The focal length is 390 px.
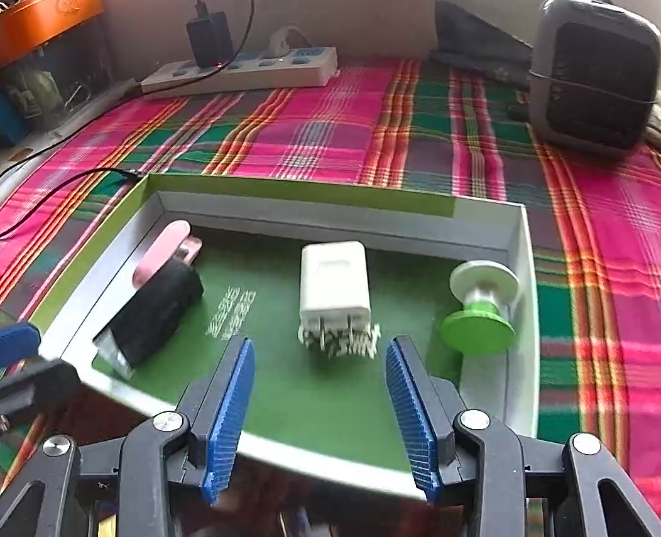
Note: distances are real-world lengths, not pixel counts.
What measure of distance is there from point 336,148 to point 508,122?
0.169m

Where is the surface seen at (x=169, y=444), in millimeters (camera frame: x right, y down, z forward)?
(-33, 38, 71)

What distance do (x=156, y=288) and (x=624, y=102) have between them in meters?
0.362

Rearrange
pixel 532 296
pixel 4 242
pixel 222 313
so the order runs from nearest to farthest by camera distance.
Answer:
pixel 532 296 < pixel 222 313 < pixel 4 242

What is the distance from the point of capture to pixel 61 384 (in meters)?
0.115

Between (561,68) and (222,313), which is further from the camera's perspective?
(561,68)

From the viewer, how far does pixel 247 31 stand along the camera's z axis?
1.508ft

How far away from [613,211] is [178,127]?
0.411 meters

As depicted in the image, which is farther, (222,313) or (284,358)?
(222,313)

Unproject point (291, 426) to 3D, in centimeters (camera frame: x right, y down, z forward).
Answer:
(-1.6, 6.9, 15.9)

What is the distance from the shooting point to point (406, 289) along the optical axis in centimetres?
20.1

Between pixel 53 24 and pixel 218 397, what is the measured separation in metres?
0.590

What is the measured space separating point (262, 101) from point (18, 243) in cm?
29.0

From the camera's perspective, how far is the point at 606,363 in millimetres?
158

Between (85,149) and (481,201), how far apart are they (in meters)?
0.420

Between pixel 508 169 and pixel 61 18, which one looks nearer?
pixel 508 169

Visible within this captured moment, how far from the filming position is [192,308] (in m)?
0.205

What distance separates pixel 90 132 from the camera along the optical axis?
406 mm

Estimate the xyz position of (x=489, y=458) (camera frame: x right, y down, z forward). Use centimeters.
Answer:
(3.2, 3.8, 6.6)

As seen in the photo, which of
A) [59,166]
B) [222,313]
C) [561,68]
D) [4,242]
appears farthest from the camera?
[59,166]

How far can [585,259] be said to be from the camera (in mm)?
203

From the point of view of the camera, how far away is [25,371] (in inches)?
4.07

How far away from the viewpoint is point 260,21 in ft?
1.473
